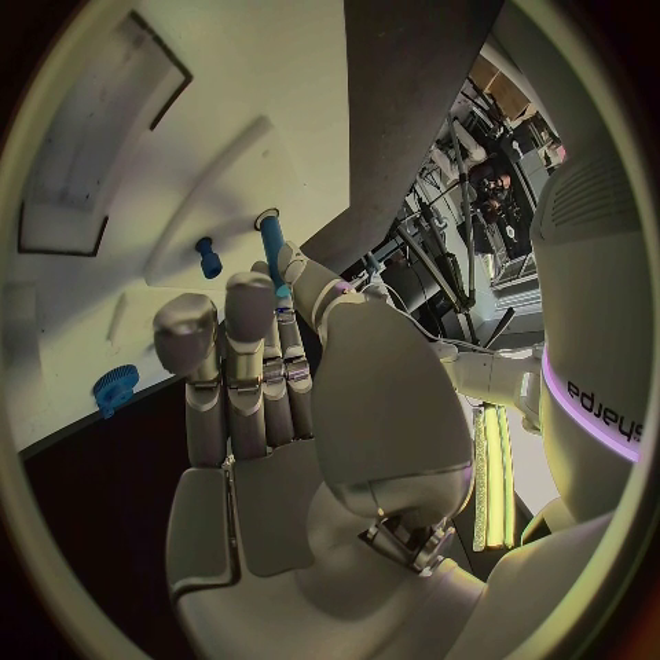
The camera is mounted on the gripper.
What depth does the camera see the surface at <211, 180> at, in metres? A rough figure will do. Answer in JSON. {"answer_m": 0.07}
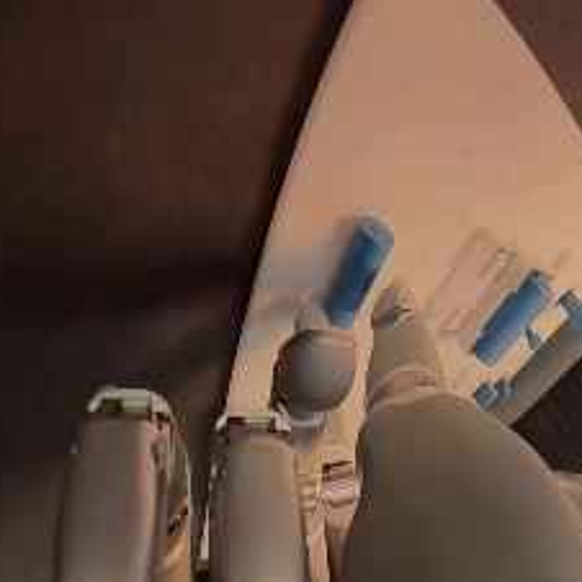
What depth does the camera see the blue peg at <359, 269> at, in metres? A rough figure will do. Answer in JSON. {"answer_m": 0.13}
